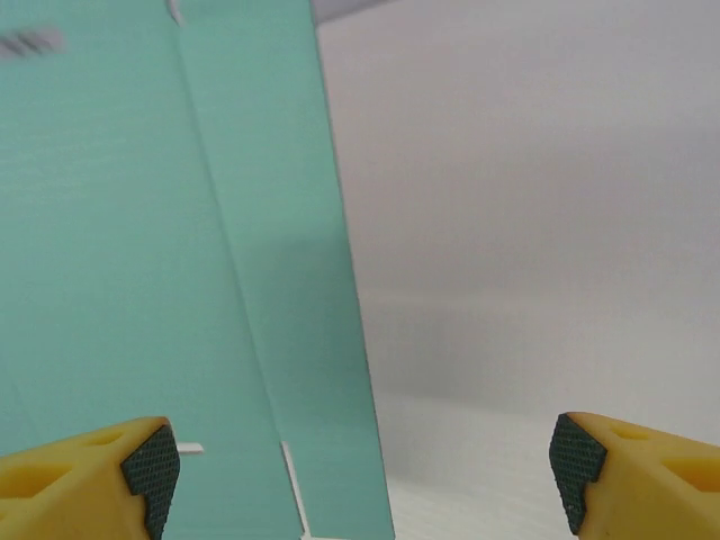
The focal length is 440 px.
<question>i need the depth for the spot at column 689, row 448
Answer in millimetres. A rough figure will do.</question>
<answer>roughly 74 millimeters</answer>
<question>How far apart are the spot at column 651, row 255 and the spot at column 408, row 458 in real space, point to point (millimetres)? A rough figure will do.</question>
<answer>roughly 186 millimeters</answer>
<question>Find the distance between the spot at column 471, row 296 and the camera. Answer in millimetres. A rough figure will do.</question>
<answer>roughly 292 millimeters</answer>
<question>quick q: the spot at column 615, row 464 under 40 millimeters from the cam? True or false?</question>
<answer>false</answer>
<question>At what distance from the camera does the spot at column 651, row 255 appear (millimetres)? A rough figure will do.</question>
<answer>roughly 246 millimeters</answer>
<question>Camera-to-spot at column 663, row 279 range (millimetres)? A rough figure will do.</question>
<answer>roughly 239 millimeters</answer>
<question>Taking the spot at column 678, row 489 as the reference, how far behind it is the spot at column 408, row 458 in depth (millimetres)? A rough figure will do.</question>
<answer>roughly 211 millimeters</answer>
